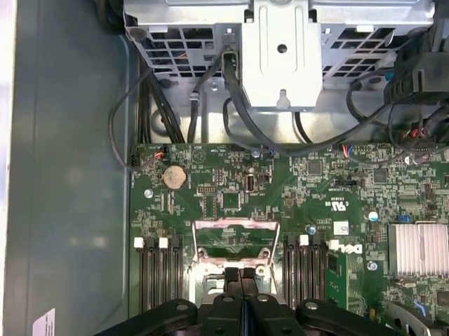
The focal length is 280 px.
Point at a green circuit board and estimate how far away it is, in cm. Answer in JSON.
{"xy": [325, 195], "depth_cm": 24.3}
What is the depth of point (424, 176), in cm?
24.3
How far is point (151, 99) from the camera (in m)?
0.266
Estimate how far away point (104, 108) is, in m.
0.198
